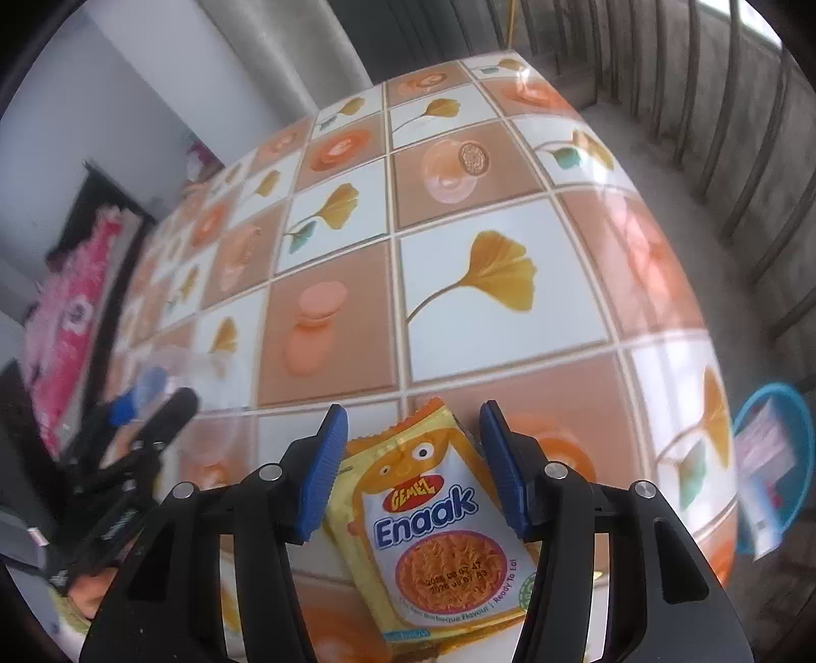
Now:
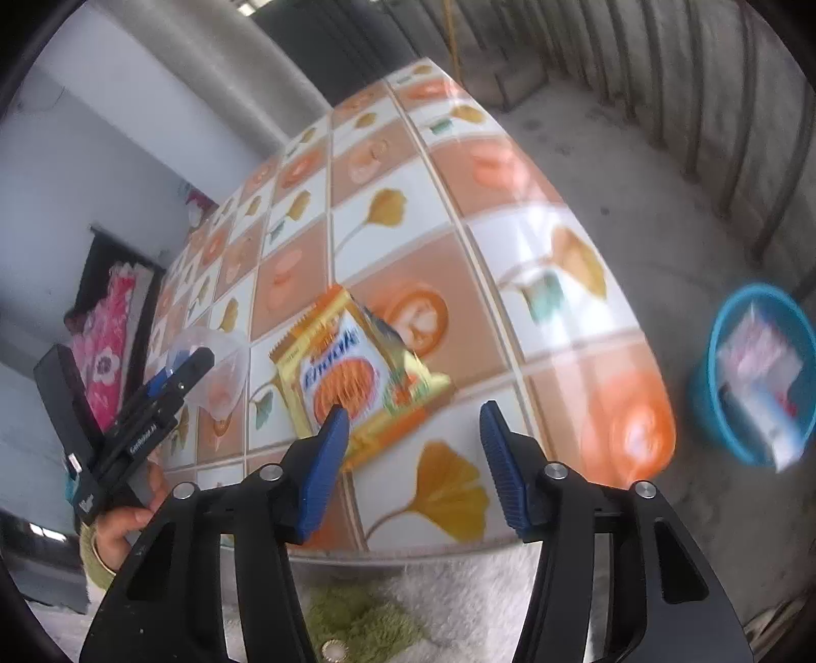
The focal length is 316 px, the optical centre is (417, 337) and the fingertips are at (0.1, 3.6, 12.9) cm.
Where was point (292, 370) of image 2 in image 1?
[346, 498]
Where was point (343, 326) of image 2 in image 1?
[447, 473]
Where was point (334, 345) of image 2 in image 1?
[433, 504]
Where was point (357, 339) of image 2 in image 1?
[473, 503]
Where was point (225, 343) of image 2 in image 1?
[217, 388]
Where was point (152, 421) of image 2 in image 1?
[129, 507]
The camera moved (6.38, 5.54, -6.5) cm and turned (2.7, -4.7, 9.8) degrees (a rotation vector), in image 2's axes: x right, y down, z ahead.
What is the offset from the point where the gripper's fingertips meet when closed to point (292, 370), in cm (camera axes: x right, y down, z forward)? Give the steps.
Match in image 1: (346, 498)
Lens distortion: too large to triangulate
Estimated depth ~ 17.5 cm
Right of the camera ~ -7.3 cm
Down from the camera ~ 1.9 cm
From the fingertips = (right, down, depth) - fingertips = (-7.3, 1.9, 17.5) - (0.1, 3.6, 12.9) = (-7.4, -1.7, 4.6) cm
Between the fingers? no
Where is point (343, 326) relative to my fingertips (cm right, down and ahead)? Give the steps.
Match in image 1: (447, 473)
Lens distortion: small
Without the rotation = (447, 473) rotated by (-2.7, 4.7, -9.8) degrees = (499, 483)
Parallax in y = 483 - 326 = 157 px
Pixels from centre = 483 - 337 = 146 px
Depth = (focal length * move down - pixels from centre * move ahead) / parallax = (316 * 5.54 - 146 * (-6.5)) / 157 = (1750.64 - (-949)) / 157 = 2699.64 / 157 = 17.2 cm
Right of the camera = (x - centre x) * depth / focal length = (343 - 417) * 17.2 / 316 = -4.0 cm
Down from the camera = (y - centre y) * depth / focal length = (326 - 337) * 17.2 / 316 = -0.6 cm
From the fingertips = (right, down, depth) - fingertips = (-4.0, -0.6, 17.2) - (0.1, 3.6, 12.9) = (-4.1, -4.2, 4.3) cm
Between the fingers? no
